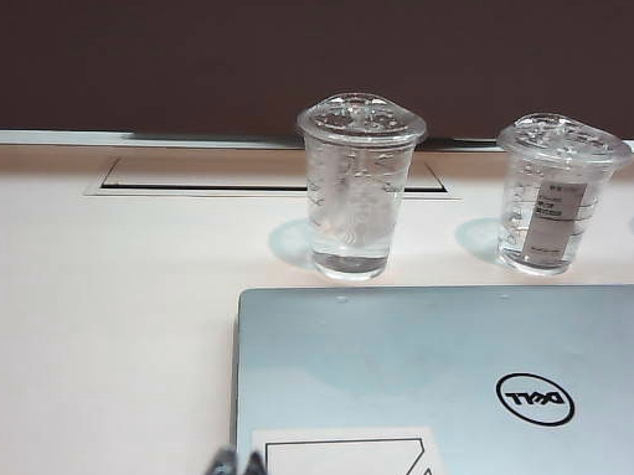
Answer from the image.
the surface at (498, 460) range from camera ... 27.4 cm.
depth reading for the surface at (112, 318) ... 39.0 cm.
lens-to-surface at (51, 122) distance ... 68.9 cm.
